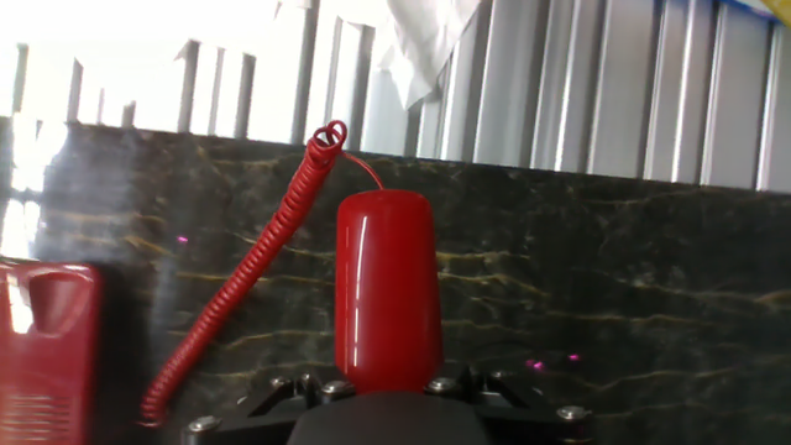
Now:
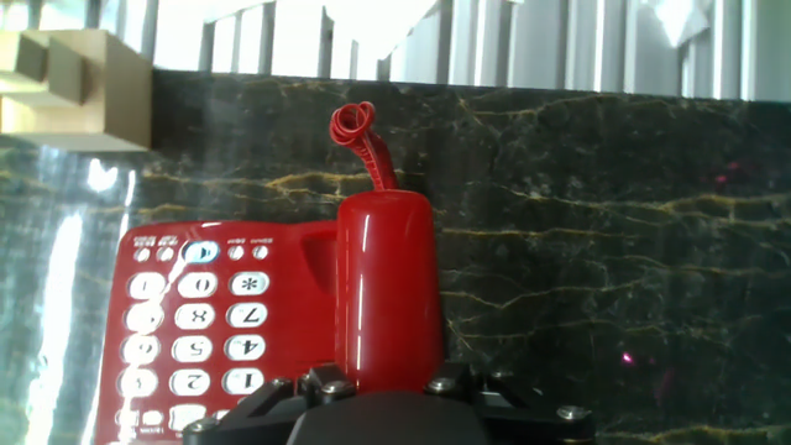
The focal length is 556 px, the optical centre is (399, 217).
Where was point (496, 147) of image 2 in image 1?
[230, 196]
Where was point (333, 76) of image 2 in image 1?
[80, 120]
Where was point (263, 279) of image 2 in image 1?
out of view
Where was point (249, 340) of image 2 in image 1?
out of view
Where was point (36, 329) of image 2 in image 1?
out of view
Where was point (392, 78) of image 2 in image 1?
[136, 125]
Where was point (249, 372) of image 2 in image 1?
out of view
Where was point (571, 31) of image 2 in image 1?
[308, 88]
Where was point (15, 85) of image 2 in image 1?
out of view
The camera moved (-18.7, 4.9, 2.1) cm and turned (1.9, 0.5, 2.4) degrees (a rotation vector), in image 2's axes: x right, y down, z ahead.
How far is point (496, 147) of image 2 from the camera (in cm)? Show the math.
Same point in image 1: (230, 196)
Lens distortion: small
Without the rotation = (230, 196) rotated by (-1.9, -0.5, -2.4) degrees = (224, 222)
Disparity in x = 224 − 496 = -272 px
Pixels from centre = 224 − 399 = -175 px
Depth = (focal length × move right − pixels from centre × move ahead) / disparity = (556 × (-18.7) − (-175) × 2.1) / (-272) = (-10397.2 − (-367.5)) / (-272) = -10029.7 / (-272) = 36.9 cm
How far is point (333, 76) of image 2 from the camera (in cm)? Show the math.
Same point in image 1: (80, 120)
Lens distortion: small
Without the rotation = (80, 120) rotated by (-1.9, -0.5, -2.4) degrees = (72, 152)
Disparity in x = 72 − 333 = -261 px
Pixels from centre = 72 − 399 = -327 px
Depth = (focal length × move right − pixels from centre × move ahead) / disparity = (556 × (-18.7) − (-327) × 2.1) / (-261) = (-10397.2 − (-686.7)) / (-261) = -9710.5 / (-261) = 37.2 cm
